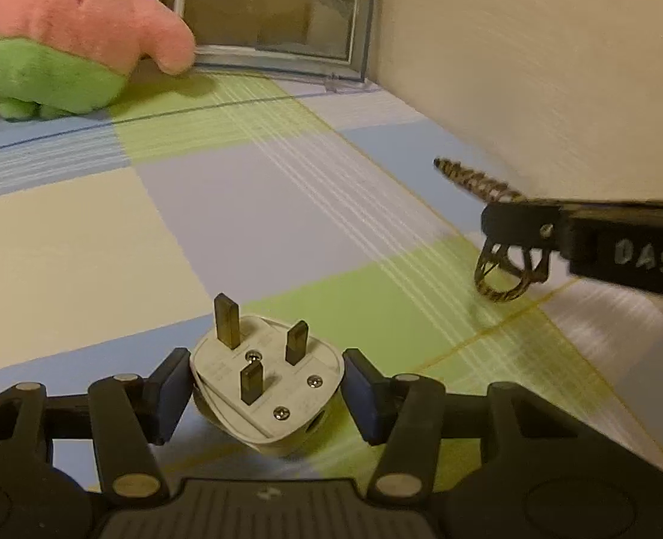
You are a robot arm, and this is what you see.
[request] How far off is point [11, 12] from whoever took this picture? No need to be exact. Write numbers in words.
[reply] Two hundred thirty-three millimetres
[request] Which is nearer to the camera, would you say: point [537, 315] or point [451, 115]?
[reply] Point [537, 315]
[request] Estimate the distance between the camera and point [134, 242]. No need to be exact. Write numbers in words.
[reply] Two hundred thirty-seven millimetres
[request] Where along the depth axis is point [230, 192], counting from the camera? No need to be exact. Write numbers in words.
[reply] Two hundred eighty-five millimetres
